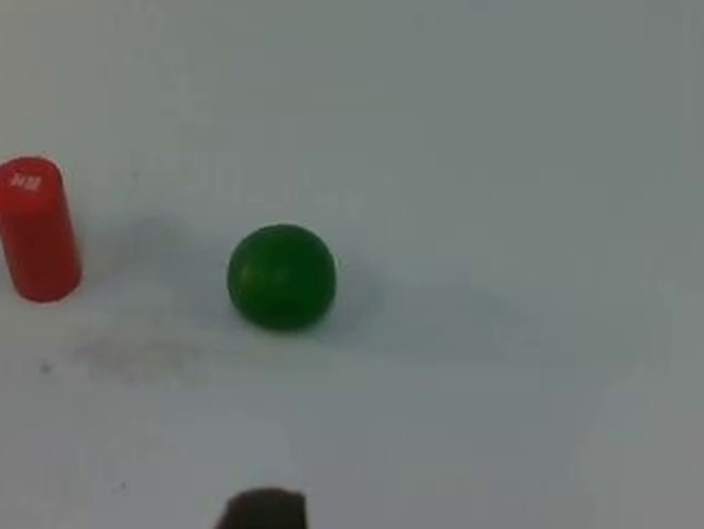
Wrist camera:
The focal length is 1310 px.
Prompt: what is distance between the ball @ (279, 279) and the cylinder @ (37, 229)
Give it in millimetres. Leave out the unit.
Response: 97

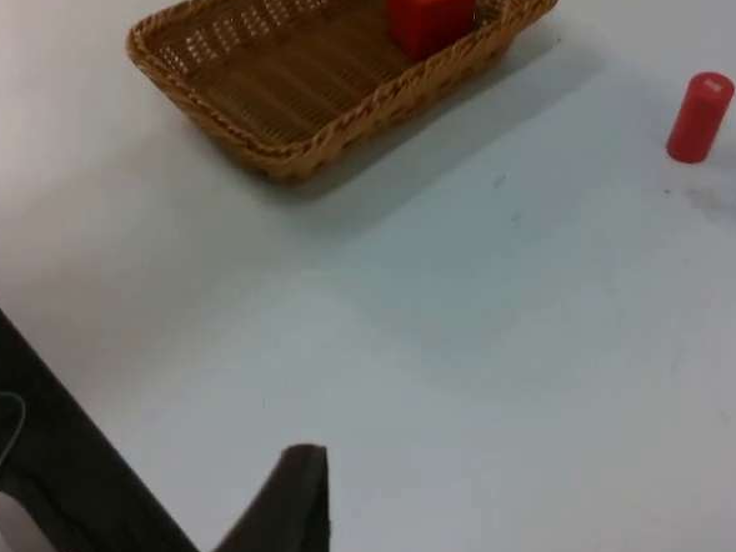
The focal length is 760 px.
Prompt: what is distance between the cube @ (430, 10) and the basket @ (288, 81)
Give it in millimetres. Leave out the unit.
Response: 121

